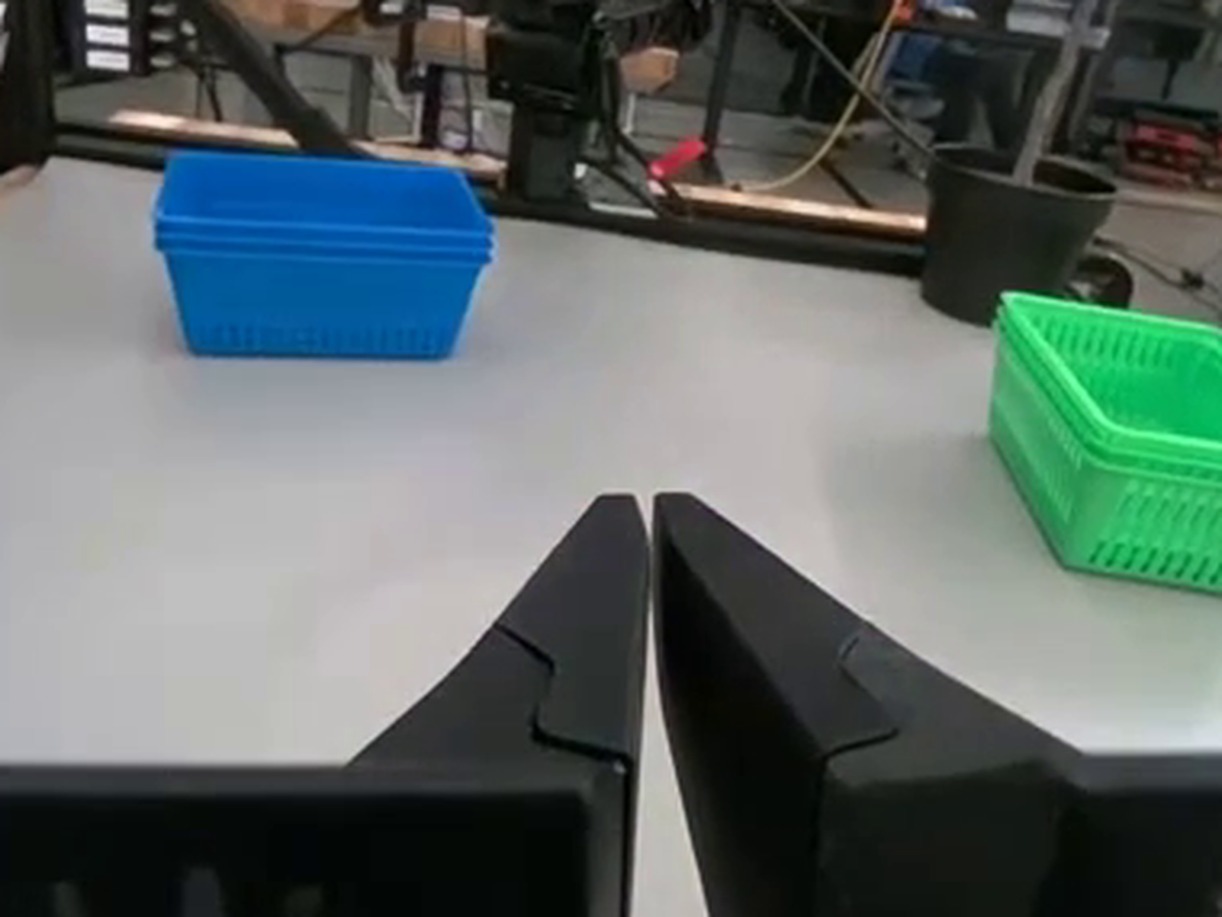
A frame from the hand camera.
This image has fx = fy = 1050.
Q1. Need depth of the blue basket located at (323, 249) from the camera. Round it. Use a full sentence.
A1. The blue basket located at (323, 249) is at a depth of 47 centimetres.

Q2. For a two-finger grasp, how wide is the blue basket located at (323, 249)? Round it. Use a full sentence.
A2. The width across the blue basket located at (323, 249) works out to 15 centimetres.

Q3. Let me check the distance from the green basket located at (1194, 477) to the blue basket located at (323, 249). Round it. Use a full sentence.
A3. The straight-line distance between the green basket located at (1194, 477) and the blue basket located at (323, 249) is 37 centimetres.

